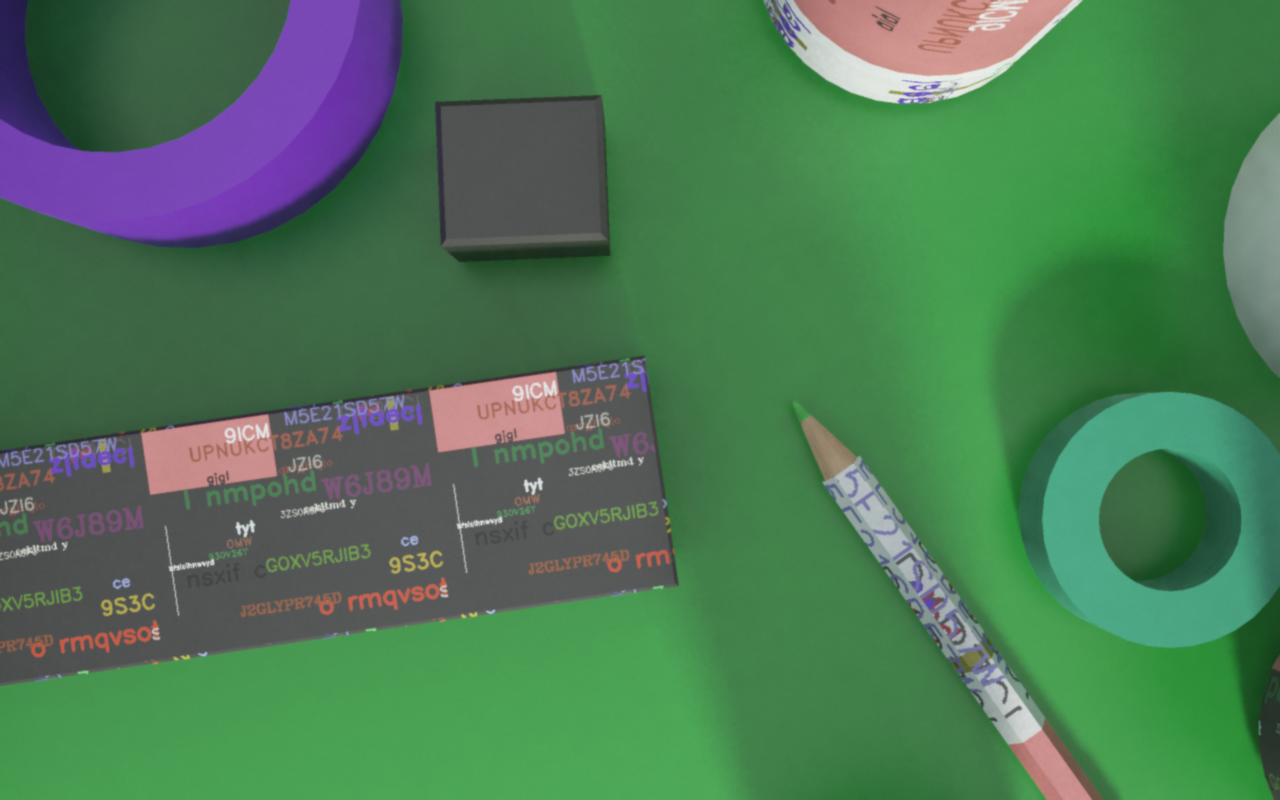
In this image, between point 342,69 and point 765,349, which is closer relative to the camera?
point 342,69

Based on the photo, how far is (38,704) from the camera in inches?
12.86

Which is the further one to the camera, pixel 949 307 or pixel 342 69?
pixel 949 307

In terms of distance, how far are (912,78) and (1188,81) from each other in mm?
78

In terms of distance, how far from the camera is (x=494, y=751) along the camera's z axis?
0.327 m

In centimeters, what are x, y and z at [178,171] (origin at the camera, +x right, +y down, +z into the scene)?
(-9.4, -4.6, 27.9)

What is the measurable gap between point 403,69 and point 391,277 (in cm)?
5.0

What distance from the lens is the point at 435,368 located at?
327mm

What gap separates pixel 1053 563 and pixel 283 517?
16.9cm

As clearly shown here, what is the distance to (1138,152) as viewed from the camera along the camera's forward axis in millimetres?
328

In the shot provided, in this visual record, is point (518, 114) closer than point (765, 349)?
Yes

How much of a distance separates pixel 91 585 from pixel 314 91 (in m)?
0.113

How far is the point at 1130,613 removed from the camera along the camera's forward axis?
0.308 m

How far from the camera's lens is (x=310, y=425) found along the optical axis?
289 mm

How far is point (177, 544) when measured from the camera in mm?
289

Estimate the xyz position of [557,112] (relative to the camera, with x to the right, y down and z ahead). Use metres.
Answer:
(-0.018, -0.061, 0.294)

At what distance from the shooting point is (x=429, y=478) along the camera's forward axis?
0.947ft

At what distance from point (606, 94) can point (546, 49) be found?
1.8 cm

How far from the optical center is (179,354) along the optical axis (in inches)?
12.88

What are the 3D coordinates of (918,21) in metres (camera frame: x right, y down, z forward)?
(0.052, -0.071, 0.259)

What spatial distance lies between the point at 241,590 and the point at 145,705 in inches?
2.38
